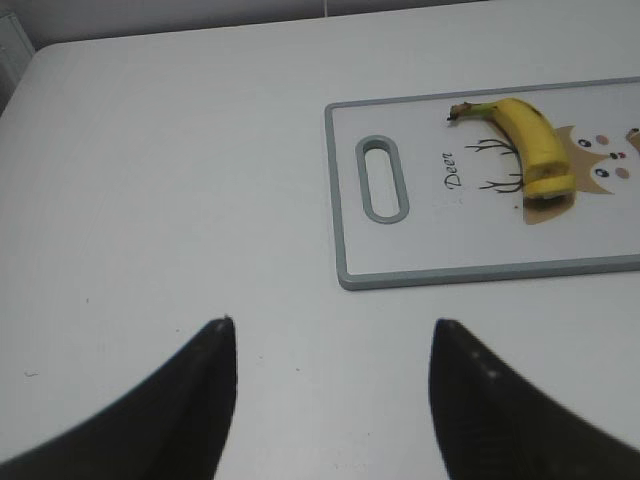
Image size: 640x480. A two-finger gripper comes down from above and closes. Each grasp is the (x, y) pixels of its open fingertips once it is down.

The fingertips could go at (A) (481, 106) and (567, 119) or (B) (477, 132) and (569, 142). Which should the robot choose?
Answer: B

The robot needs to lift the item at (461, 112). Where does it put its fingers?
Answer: [[486, 148], [575, 151]]

